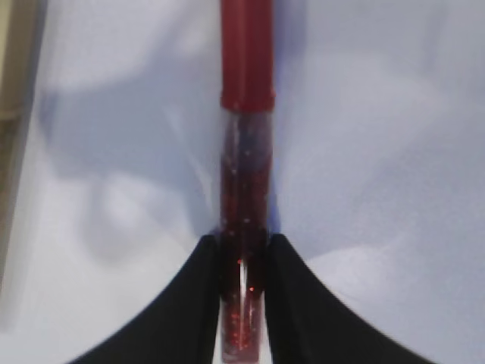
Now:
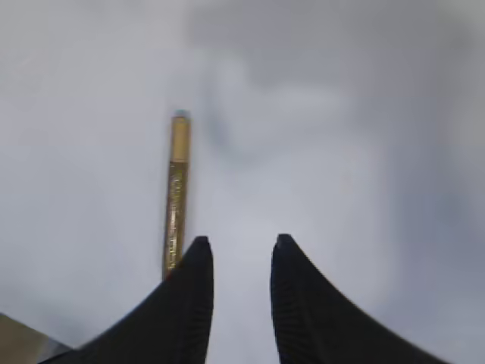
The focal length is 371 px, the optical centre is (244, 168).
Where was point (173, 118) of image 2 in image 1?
out of view
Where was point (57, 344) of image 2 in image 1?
out of view
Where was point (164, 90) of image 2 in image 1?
out of view
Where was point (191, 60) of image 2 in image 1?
out of view
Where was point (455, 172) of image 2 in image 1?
out of view
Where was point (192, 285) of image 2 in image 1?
on the gripper
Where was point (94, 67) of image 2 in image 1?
out of view
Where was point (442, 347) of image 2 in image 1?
out of view
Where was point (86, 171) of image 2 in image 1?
out of view
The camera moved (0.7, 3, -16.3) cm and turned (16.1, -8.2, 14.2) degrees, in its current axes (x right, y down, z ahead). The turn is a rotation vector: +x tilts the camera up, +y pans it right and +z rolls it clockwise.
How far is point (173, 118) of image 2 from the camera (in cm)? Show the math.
Same point in image 1: out of view, so can't triangulate
Estimated depth ≈ 27.0 cm
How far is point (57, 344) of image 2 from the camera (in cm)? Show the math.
Same point in image 1: out of view, so can't triangulate
Estimated depth ≈ 31.9 cm
